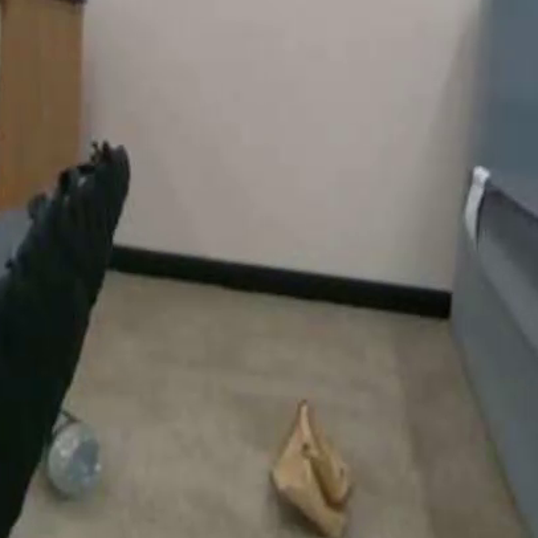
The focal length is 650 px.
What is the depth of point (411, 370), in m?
1.202
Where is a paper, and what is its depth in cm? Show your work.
Location: (312, 476)
Opposite edges: (285, 438), (344, 530)
Span in the image = √((344 − 285)² + (530 − 438)²) = 109 px
Actual span ≈ 13.1 cm
Distance = focal length × actual span / span in the image = 650 × 13.1 / 109 = 78.1 cm
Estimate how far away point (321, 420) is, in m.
0.997
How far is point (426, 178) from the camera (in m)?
1.429
